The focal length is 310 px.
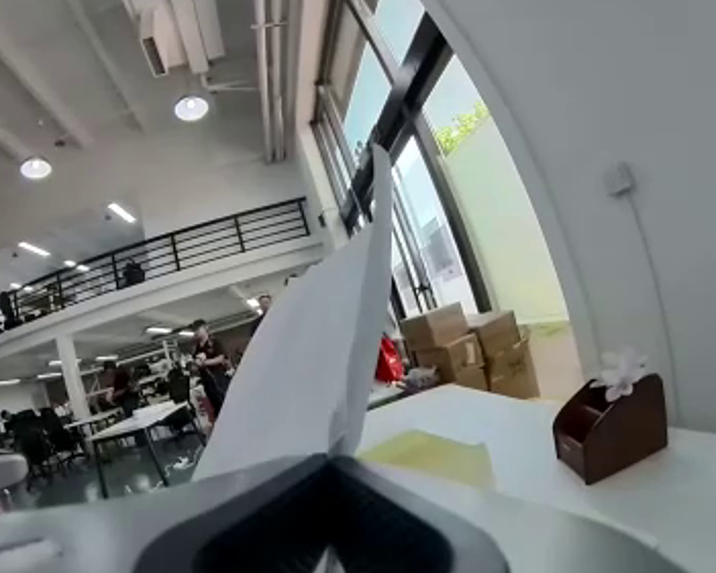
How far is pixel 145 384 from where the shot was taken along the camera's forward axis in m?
4.44

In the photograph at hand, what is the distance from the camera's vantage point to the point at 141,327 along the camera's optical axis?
214.18 inches

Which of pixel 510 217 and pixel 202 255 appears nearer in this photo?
pixel 510 217

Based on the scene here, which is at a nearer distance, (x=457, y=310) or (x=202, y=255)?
(x=457, y=310)

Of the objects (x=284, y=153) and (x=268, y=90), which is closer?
(x=268, y=90)

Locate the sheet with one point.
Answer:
(298, 353)

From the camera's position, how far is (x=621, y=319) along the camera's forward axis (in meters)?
0.89

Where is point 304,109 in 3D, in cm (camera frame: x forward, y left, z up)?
(449.4, 80.0, 281.6)

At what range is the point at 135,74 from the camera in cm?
359.8

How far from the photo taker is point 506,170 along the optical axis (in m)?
1.63

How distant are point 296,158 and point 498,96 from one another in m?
4.87

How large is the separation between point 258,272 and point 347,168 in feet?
8.28

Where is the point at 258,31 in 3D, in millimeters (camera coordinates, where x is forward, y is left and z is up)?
(3060, 1147, 3122)

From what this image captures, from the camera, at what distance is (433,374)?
56.28 inches

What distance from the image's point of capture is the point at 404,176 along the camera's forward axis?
2.72 m

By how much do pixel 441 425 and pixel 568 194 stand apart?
0.92 metres

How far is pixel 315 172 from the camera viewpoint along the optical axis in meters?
4.71

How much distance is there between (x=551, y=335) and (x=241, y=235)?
5057 mm
